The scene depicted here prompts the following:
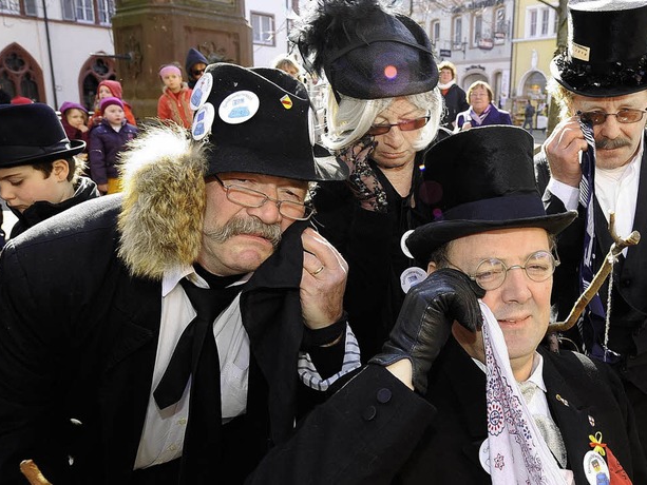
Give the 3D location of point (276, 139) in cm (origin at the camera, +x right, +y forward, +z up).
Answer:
(-16, 190, 36)

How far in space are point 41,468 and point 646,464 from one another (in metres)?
2.13

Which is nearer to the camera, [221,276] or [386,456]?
[386,456]

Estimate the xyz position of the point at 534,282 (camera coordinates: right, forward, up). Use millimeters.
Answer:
(699, 1817, -131)

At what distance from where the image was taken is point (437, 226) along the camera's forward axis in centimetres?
179

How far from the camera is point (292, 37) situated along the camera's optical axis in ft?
8.91

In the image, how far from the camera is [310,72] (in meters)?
2.77

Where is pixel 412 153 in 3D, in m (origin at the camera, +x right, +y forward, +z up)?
(0.41, 2.57, 0.42)

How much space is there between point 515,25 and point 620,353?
40674mm

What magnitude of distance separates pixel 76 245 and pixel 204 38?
23.3ft

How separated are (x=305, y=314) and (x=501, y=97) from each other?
129 feet

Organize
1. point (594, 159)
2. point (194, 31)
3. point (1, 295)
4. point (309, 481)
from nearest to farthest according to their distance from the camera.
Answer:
point (309, 481) → point (1, 295) → point (594, 159) → point (194, 31)

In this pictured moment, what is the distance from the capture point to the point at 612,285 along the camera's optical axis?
2.42 meters

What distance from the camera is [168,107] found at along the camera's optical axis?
6736mm

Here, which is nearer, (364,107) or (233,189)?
(233,189)

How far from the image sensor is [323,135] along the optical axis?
270cm

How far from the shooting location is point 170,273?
188 centimetres

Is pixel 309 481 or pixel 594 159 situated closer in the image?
pixel 309 481

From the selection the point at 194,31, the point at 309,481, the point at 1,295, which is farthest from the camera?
the point at 194,31

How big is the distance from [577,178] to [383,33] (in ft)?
3.52

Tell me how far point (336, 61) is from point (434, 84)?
0.47 metres

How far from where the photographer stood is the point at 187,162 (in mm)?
1836

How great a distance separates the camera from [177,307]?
6.45 feet
